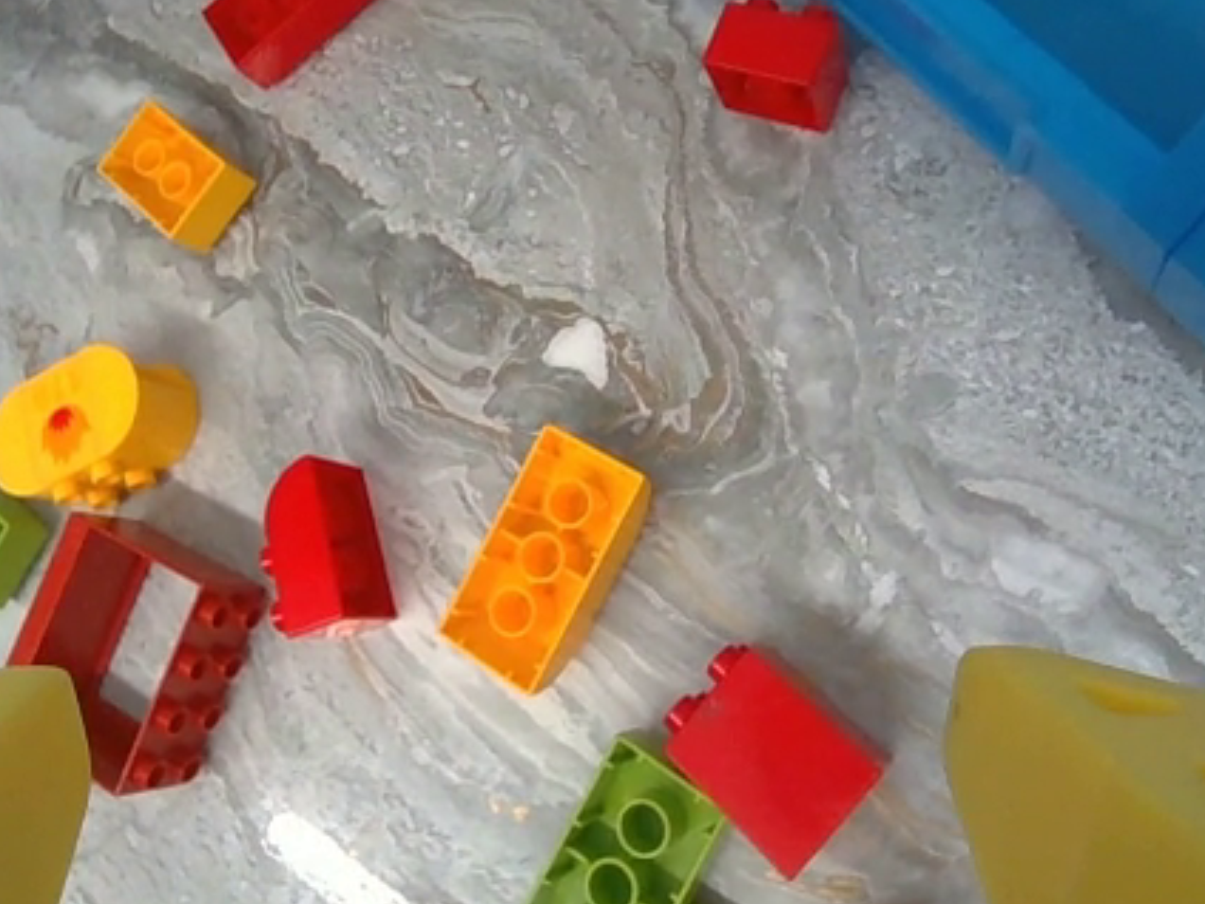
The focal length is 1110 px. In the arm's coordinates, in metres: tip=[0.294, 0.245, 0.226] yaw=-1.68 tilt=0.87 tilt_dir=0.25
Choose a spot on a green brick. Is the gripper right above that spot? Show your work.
Green brick: pixel (612, 857)
Going straight down, the gripper lands at: (820, 703)
Error right in the image: about -0.057 m
Error up in the image: about -0.034 m
Image right, in the arm's axes = (cos(yaw), sin(yaw)) = (cos(-1.68), sin(-1.68)) = (-0.109, -0.994)
Image up, in the arm's axes = (-sin(yaw), cos(yaw)) = (0.994, -0.109)
Move = error right * image right + error up * image up = -0.057 * (-0.109, -0.994) + (-0.034) * (0.994, -0.109) = (-0.028, 0.060) m
New position = tip + move = (0.294, 0.245) + (-0.028, 0.060) = (0.266, 0.305) m
Distance to move = sqrt((-0.028)^2 + 0.060^2) = 0.066 m
Lined up (within 0.02 m)? 0.066 >= 0.02, so no
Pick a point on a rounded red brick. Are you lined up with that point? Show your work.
Rounded red brick: pixel (328, 550)
Going straight down, the gripper lands at: (820, 703)
Error right in the image: about -0.128 m
Error up in the image: about 0.042 m
Image right, in the arm's axes = (cos(yaw), sin(yaw)) = (cos(-1.68), sin(-1.68)) = (-0.109, -0.994)
Image up, in the arm's axes = (-sin(yaw), cos(yaw)) = (0.994, -0.109)
Move = error right * image right + error up * image up = -0.128 * (-0.109, -0.994) + 0.042 * (0.994, -0.109) = (0.056, 0.123) m
New position = tip + move = (0.294, 0.245) + (0.056, 0.123) = (0.350, 0.368) m
Distance to move = sqrt(0.056^2 + 0.123^2) = 0.135 m
Lined up (within 0.02 m)? 0.135 >= 0.02, so no
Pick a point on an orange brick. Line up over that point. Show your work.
Orange brick: pixel (547, 558)
Going straight down, the gripper lands at: (820, 703)
Error right in the image: about -0.068 m
Error up in the image: about 0.037 m
Image right, in the arm's axes = (cos(yaw), sin(yaw)) = (cos(-1.68), sin(-1.68)) = (-0.109, -0.994)
Image up, in the arm's axes = (-sin(yaw), cos(yaw)) = (0.994, -0.109)
Move = error right * image right + error up * image up = -0.068 * (-0.109, -0.994) + 0.037 * (0.994, -0.109) = (0.044, 0.064) m
New position = tip + move = (0.294, 0.245) + (0.044, 0.064) = (0.338, 0.309) m
Distance to move = sqrt(0.044^2 + 0.064^2) = 0.078 m
Already lined up (within 0.02 m)? 0.078 >= 0.02, so no
